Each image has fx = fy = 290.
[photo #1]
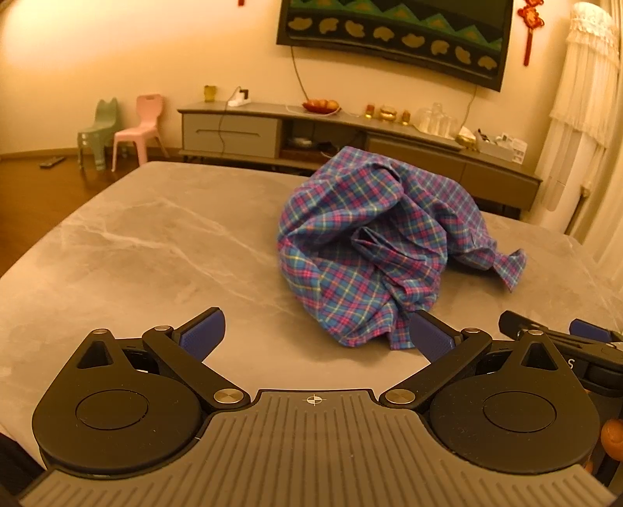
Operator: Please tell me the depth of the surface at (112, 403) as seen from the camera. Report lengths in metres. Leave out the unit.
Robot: 0.05
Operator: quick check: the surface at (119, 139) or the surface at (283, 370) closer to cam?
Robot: surface at (283, 370)
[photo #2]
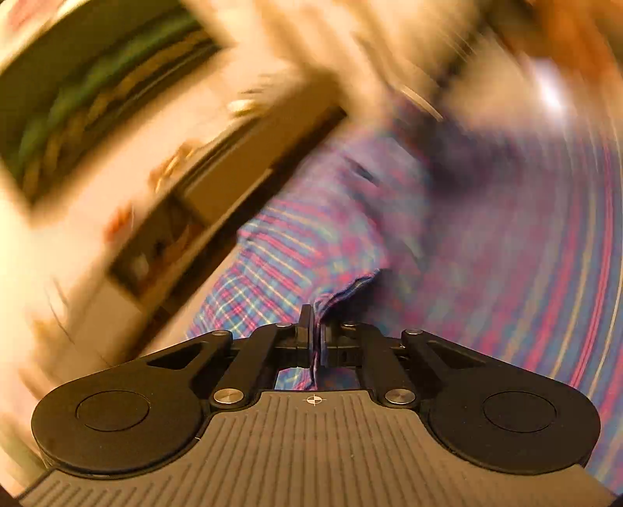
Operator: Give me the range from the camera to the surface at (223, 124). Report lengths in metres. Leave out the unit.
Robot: 1.42
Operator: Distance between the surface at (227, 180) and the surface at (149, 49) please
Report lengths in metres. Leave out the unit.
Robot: 0.89
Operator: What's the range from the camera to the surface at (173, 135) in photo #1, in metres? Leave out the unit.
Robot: 1.91
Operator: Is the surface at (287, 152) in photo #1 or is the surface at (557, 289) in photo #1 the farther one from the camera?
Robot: surface at (287, 152) in photo #1
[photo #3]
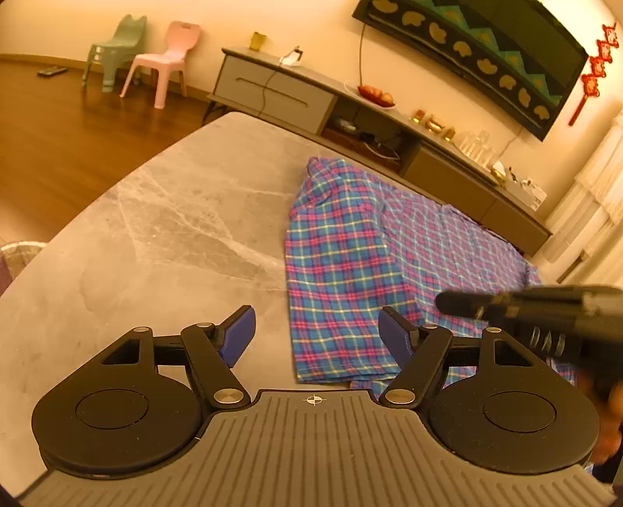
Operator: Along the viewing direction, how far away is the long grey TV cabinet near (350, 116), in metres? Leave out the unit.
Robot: 1.58
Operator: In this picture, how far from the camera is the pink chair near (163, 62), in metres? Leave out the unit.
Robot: 1.25
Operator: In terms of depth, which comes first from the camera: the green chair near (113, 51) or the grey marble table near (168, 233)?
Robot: grey marble table
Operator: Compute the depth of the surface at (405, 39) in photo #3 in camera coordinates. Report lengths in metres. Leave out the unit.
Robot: 1.26
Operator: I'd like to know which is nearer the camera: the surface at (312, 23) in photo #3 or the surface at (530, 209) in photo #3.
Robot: surface at (312, 23) in photo #3
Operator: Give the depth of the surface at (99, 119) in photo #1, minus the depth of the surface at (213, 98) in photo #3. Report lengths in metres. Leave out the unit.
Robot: 0.39
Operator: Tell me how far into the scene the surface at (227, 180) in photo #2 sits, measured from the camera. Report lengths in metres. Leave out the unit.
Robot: 1.30
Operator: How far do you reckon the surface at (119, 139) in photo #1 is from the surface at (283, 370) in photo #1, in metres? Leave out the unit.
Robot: 2.09
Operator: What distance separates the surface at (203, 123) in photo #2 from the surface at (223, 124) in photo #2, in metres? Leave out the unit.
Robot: 0.11
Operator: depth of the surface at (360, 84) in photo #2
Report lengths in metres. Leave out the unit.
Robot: 1.64
